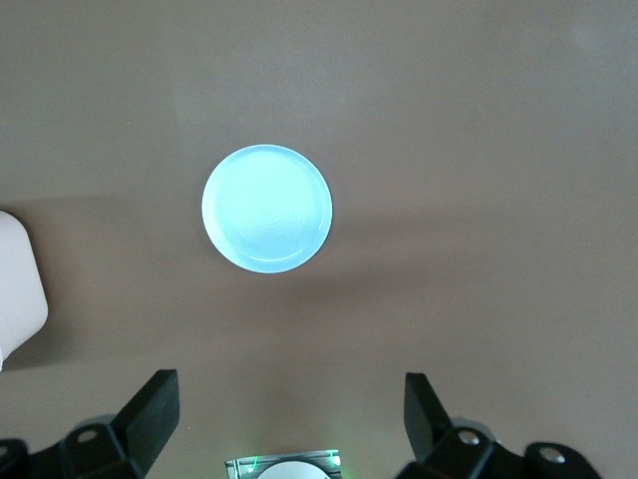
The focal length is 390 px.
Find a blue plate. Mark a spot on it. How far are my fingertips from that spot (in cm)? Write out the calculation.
Where the fingertips would meet: at (296, 381), depth ~ 16.4 cm
Blue plate: at (266, 204), depth ~ 55.8 cm
Ahead = object depth - fingertip depth = 55.8 - 16.4 = 39.4 cm
Right of the fingertips ~ -6.8 cm
Down from the fingertips ~ -11.3 cm
Straight-line distance = sqrt(ahead**2 + right**2 + down**2) = sqrt(39.4**2 + (-6.8)**2 + (-11.3)**2) = 41.5 cm
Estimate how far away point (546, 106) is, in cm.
54.2
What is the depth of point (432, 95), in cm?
53.4
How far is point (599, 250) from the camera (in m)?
0.59
